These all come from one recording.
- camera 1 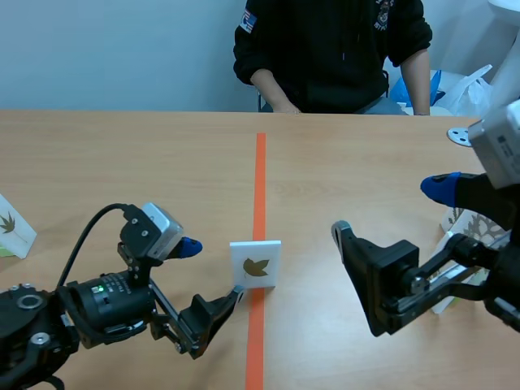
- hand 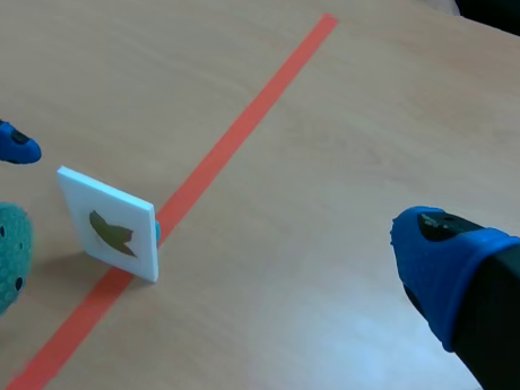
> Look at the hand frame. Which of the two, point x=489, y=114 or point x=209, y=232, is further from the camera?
point x=489, y=114
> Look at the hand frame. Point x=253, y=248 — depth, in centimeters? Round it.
35
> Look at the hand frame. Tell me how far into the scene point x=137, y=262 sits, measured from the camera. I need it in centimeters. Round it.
32
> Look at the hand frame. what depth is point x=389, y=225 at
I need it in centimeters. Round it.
38
